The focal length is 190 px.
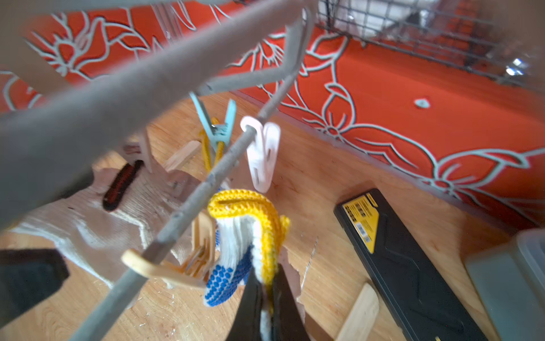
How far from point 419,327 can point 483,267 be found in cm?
12.4

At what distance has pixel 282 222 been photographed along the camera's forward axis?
9.7 centimetres

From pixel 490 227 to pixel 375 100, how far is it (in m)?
0.285

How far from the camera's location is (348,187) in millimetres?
382

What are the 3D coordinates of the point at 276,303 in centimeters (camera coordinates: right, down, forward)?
(0.4, 4.7, 7.0)

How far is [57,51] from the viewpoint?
0.402 metres

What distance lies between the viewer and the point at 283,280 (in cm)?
8.2

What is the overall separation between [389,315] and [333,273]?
0.088 meters

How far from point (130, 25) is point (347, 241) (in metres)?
0.684

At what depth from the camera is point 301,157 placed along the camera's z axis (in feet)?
1.392

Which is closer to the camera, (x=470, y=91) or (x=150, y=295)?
(x=470, y=91)

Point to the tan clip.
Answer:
(165, 270)

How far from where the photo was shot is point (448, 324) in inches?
9.95

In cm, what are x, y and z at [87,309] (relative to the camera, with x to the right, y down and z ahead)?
(-29.1, 21.7, 31.0)

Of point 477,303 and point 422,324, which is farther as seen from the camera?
point 477,303

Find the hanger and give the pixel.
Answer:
(118, 97)

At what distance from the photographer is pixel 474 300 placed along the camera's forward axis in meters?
0.283

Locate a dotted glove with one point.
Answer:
(236, 245)

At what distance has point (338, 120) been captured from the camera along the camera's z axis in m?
0.422

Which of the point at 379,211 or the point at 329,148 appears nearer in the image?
the point at 379,211
